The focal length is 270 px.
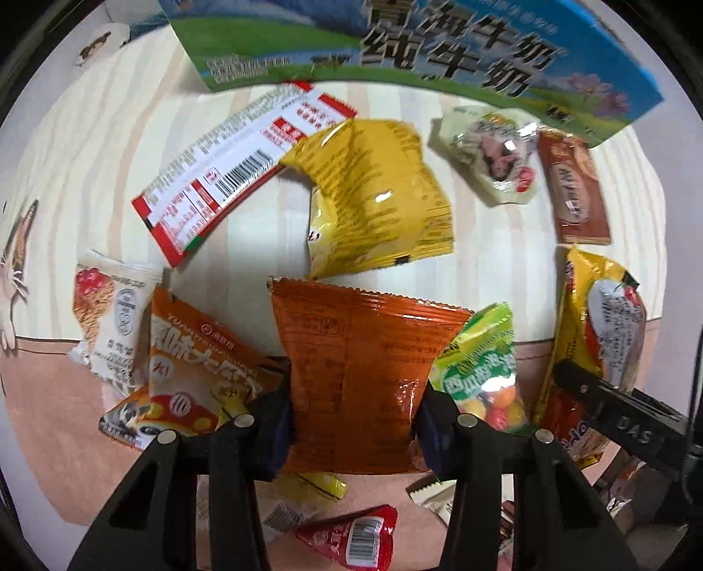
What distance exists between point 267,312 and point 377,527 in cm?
13.4

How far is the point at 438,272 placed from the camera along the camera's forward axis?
0.410ft

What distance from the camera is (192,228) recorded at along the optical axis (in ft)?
0.362

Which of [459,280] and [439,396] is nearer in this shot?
[439,396]

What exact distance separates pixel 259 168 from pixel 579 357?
20.4 centimetres

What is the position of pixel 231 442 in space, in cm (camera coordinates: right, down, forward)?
(-3.6, 4.3, 6.5)

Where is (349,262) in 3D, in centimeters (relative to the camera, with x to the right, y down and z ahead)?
(-0.3, -1.5, 11.4)

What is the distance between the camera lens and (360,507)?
4.68 inches

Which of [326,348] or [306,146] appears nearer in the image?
[326,348]

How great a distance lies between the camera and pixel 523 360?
5.04 inches

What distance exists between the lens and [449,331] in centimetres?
9.0

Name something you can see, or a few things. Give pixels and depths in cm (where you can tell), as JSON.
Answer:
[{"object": "yellow packet", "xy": [378, 198], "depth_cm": 10.5}, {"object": "orange noodle pack", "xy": [193, 365]}, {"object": "blue-green milk carton box", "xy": [440, 48]}, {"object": "red-white bar", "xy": [237, 163], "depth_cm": 11.4}, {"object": "orange snack bag", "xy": [360, 365], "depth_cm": 8.6}, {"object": "white bun packet", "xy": [492, 154], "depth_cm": 12.3}]

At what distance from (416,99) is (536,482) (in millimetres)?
191

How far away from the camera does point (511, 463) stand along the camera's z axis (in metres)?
0.061

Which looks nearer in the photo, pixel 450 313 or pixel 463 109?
pixel 450 313

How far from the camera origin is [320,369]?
8.6 cm

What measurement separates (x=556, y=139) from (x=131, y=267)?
0.916 feet

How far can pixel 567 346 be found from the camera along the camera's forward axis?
12.3 centimetres
